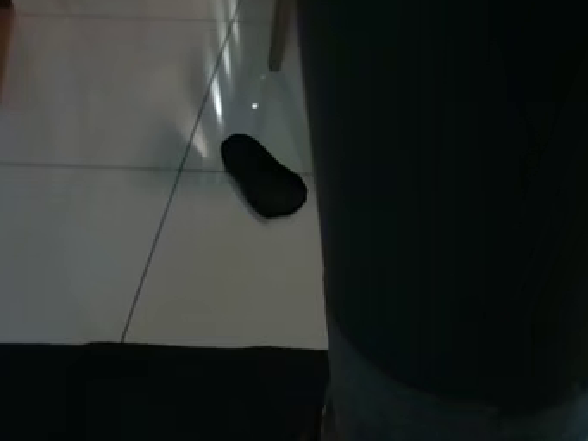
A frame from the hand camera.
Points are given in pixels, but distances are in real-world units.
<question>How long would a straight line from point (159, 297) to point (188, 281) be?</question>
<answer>4.2 centimeters</answer>
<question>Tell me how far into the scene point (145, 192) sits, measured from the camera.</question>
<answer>109.0 centimeters</answer>
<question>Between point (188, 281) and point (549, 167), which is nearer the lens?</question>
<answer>point (549, 167)</answer>
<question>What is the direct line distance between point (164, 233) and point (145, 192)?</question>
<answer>10.1 centimeters</answer>
